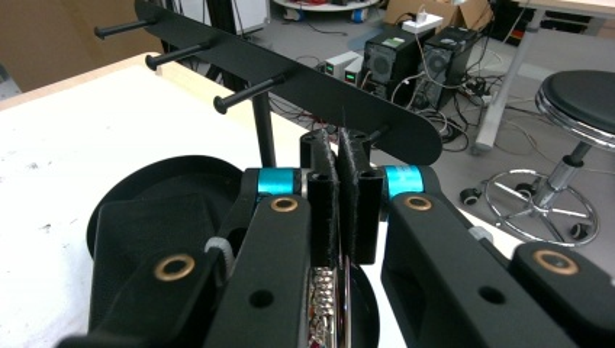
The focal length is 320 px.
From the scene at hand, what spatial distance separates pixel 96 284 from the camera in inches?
9.18

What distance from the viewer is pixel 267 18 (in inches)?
90.61

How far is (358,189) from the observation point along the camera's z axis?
8.4 cm

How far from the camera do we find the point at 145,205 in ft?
1.00

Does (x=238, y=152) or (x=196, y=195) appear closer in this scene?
(x=196, y=195)

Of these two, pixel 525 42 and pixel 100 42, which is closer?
pixel 525 42

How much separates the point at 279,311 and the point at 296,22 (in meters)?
2.87

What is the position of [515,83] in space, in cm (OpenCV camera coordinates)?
(125.3, -54.3, 188.2)

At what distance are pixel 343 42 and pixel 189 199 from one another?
87.44 inches

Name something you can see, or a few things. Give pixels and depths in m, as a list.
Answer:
- rack bar [305, 83]: 0.161 m

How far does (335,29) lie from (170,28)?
2.51 m

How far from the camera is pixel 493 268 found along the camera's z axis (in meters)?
0.05

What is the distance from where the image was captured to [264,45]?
7.443 ft

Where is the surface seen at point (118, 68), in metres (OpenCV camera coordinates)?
(-0.380, -0.210, 0.629)

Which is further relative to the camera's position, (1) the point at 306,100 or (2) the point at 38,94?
(2) the point at 38,94

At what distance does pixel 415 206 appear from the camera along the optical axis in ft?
0.24

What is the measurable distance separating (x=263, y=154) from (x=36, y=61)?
1.88m

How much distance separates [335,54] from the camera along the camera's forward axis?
7.034ft
